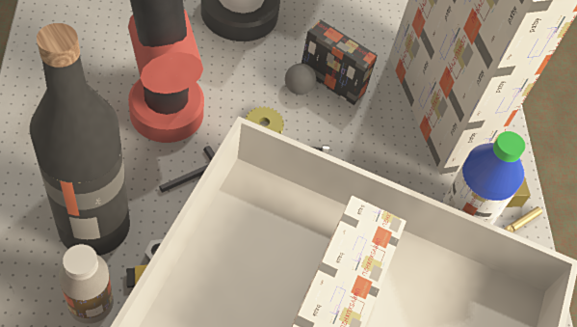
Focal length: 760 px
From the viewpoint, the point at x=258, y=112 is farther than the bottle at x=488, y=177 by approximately 14.9 centimetres.
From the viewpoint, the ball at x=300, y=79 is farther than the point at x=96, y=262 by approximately 23.1 centimetres.
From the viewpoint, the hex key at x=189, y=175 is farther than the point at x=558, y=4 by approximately 18.3 centimetres.
